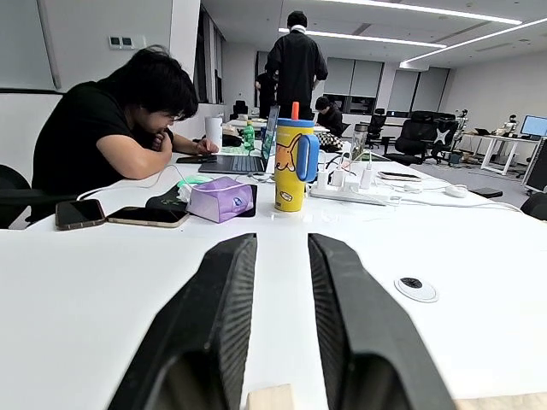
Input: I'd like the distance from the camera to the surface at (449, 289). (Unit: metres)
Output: 0.380 m
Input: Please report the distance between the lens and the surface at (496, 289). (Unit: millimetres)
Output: 386 mm
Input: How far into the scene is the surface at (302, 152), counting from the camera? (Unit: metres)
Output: 0.558 m
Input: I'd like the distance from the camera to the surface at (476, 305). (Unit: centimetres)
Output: 34.9 cm
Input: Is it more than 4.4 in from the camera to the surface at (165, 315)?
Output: no
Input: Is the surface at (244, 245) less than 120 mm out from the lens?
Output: yes
